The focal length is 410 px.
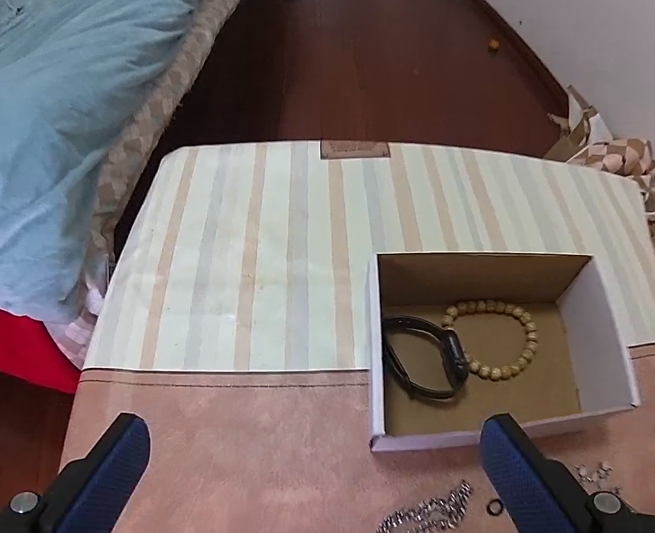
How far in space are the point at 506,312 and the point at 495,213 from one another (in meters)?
0.11

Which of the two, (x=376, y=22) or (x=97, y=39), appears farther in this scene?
(x=376, y=22)

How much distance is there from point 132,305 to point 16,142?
20.6cm

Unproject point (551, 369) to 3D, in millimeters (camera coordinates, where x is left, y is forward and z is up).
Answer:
(-183, 285, -80)

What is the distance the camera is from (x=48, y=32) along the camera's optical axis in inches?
18.98

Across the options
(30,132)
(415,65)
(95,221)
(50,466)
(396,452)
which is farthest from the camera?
(415,65)

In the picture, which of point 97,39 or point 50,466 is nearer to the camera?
point 97,39

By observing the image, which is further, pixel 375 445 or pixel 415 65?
pixel 415 65

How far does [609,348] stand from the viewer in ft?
0.77

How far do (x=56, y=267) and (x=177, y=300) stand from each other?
13.7 cm

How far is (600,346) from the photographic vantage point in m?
0.25

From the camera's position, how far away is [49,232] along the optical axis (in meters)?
0.32

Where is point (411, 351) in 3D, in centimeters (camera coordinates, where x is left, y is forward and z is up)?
(-6.4, 30.0, -6.4)

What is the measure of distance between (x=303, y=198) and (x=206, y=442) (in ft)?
0.79

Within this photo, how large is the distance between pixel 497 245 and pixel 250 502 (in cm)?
30.2

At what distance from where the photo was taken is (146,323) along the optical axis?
32.4 cm

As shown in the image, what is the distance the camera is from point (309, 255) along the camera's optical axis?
0.36 metres

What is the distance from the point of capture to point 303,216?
38.1 cm

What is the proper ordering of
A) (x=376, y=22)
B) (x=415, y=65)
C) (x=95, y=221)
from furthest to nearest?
(x=376, y=22) > (x=415, y=65) > (x=95, y=221)

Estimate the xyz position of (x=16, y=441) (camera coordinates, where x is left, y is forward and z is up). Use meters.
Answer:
(0.709, 0.656, -0.384)

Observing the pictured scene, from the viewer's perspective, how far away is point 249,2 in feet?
6.14

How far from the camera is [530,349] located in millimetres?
293

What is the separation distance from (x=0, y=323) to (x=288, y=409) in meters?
0.41
